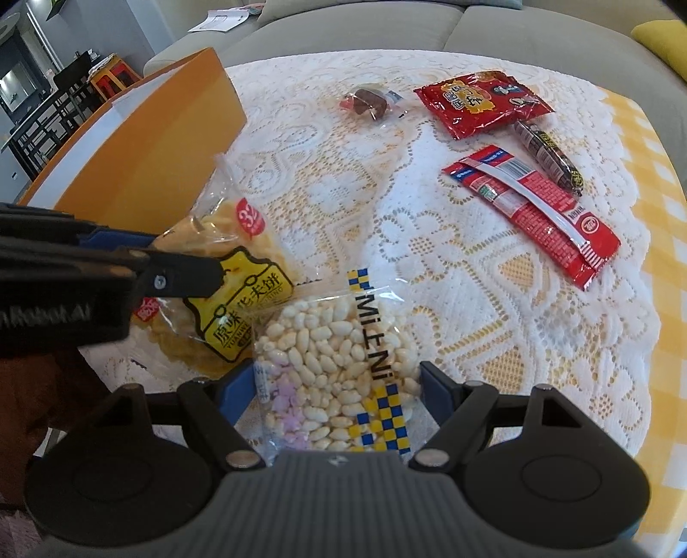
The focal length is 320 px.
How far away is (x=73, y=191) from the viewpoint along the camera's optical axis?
155 millimetres

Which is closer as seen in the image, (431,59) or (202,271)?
(202,271)

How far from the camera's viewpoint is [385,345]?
0.124 meters

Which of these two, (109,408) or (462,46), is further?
(462,46)

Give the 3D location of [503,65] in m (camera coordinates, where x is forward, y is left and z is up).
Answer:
(0.311, -0.220, 0.303)

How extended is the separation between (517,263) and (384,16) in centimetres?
68.5

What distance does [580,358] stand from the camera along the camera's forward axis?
0.136 meters

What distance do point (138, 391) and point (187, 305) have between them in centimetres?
6.5

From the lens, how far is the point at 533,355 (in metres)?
0.145

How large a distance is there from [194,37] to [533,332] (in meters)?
1.228

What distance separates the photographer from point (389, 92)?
0.271 meters

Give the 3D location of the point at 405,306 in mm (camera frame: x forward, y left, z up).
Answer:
(178, -37, -8)

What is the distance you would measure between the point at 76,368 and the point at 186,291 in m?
0.218

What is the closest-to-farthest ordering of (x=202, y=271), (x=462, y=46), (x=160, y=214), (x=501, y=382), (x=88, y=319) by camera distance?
(x=88, y=319), (x=202, y=271), (x=501, y=382), (x=160, y=214), (x=462, y=46)

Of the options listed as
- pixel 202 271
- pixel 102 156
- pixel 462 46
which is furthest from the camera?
pixel 462 46

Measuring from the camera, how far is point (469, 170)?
0.216 meters

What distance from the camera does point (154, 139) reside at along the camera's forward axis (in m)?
0.218

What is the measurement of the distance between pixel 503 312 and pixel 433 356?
48 mm

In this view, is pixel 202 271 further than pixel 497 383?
No

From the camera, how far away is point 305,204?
0.241 meters

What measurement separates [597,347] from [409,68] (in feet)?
1.267

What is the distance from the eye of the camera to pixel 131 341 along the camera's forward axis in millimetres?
215

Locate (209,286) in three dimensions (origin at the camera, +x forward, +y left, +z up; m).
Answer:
(0.129, 0.055, 0.002)
